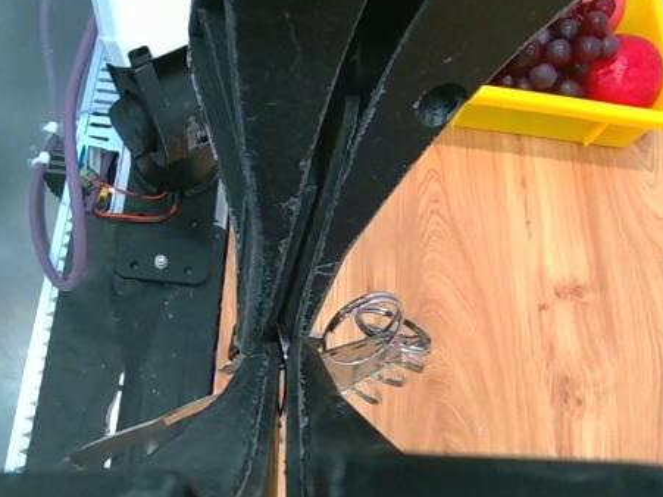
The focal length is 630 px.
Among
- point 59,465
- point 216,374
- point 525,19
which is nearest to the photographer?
point 525,19

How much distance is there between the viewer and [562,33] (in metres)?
0.535

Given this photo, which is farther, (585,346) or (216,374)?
(585,346)

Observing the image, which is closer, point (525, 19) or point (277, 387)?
point (525, 19)

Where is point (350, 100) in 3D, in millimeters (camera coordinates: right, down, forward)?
(3, -24, 105)

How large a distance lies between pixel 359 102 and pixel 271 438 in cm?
5.5

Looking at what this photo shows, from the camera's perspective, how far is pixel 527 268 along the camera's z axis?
1.753 ft

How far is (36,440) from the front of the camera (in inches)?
15.86

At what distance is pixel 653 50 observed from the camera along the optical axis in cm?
55.7

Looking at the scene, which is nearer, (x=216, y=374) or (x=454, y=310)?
(x=216, y=374)

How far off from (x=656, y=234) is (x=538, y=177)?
0.113 meters

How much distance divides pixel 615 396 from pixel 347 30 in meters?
0.489

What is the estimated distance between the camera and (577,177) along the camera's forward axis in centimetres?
58.2

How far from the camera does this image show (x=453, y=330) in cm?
49.8

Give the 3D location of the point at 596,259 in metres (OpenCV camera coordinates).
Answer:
(0.222, 0.010, 0.551)

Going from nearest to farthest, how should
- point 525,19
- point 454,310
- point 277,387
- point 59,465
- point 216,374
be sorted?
point 525,19
point 277,387
point 59,465
point 216,374
point 454,310

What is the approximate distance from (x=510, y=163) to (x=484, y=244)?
8.7 centimetres

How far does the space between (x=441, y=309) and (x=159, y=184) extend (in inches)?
9.39

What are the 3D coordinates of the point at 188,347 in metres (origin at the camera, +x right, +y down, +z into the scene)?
(-0.104, 0.073, 0.450)

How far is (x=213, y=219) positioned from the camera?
0.492 m

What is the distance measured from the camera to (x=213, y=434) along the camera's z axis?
0.088 meters

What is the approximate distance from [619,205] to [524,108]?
0.438 ft

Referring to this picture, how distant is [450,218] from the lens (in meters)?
0.540
